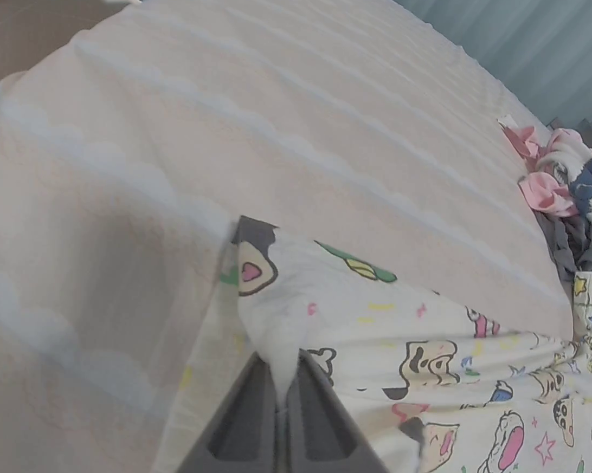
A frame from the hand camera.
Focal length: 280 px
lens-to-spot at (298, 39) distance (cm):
26
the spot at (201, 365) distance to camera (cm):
10
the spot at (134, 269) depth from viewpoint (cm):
10
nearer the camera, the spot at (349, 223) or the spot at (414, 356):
spot at (414, 356)
